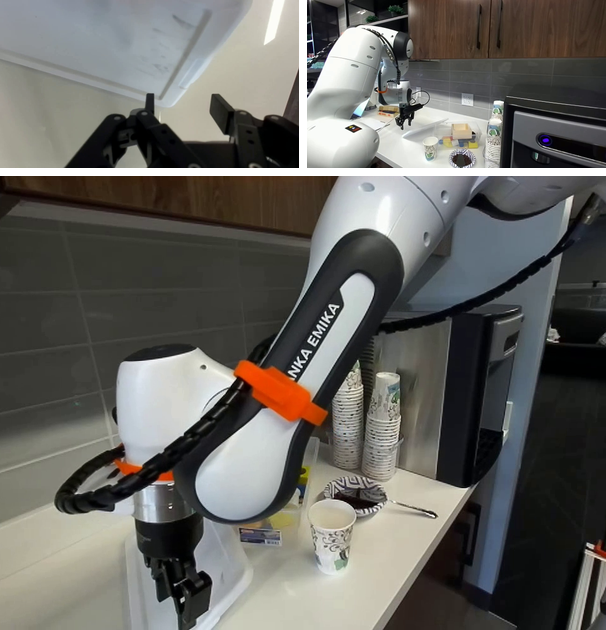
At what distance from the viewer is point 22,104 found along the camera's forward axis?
0.29m

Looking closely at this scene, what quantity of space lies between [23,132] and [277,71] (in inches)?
17.29

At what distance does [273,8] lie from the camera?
0.728 ft

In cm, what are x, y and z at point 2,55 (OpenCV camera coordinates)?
(-20.5, -4.0, 23.9)

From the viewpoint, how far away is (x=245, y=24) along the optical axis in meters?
0.23

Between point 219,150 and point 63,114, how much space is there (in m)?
0.28

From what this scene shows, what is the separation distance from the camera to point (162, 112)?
29.8 cm

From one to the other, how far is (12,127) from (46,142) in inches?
2.53

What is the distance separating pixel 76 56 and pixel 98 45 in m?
0.04

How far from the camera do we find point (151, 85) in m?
0.24

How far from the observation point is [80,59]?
8.80 inches

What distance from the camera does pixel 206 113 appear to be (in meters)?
0.29

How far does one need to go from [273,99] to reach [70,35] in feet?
1.01

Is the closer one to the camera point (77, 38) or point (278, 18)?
point (77, 38)

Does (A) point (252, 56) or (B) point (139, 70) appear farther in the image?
(A) point (252, 56)

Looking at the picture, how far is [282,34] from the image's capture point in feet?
0.77

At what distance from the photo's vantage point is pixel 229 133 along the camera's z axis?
0.13 m

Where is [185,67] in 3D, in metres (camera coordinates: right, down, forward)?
(0.040, -0.020, 0.198)

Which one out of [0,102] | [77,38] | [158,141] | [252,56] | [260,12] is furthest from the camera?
[0,102]

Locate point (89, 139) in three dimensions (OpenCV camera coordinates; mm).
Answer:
(-34, 31, 96)

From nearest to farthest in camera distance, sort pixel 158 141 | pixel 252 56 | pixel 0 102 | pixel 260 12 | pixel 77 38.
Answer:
pixel 158 141
pixel 77 38
pixel 260 12
pixel 252 56
pixel 0 102

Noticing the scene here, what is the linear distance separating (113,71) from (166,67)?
73 mm

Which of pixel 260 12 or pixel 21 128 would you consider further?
pixel 21 128
